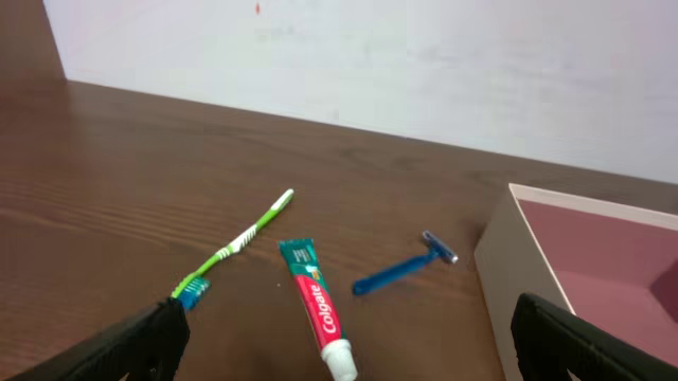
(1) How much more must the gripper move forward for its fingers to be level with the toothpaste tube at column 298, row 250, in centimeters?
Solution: about 19.6 centimeters
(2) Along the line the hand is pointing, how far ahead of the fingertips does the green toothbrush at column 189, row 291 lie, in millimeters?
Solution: about 138 millimeters
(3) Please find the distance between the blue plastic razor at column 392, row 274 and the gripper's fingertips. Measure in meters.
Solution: about 0.237 meters
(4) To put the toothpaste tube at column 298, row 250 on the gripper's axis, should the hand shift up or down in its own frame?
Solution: down
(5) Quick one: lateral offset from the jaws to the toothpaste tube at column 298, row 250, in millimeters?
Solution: 41 millimeters to the left
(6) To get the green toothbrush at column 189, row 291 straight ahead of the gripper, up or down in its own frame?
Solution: down
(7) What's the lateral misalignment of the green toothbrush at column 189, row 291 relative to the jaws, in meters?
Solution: 0.121 meters to the left
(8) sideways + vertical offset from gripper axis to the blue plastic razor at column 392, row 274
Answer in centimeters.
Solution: 4.8 centimeters to the right; 14.0 centimeters down
